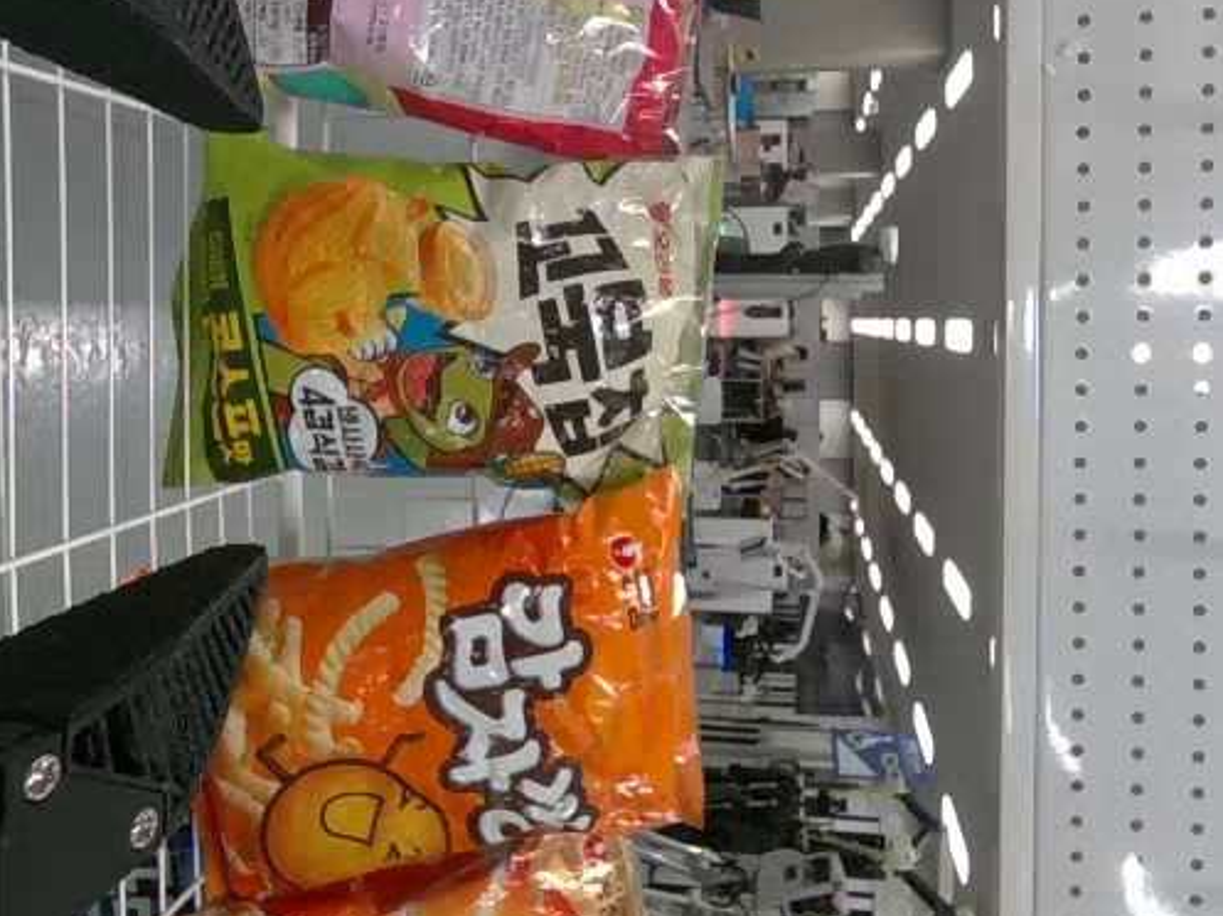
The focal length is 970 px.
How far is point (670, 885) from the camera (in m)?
3.253
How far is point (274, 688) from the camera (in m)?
0.384
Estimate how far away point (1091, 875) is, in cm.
42.5
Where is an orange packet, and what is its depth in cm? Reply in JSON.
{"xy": [451, 695], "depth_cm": 40.0}
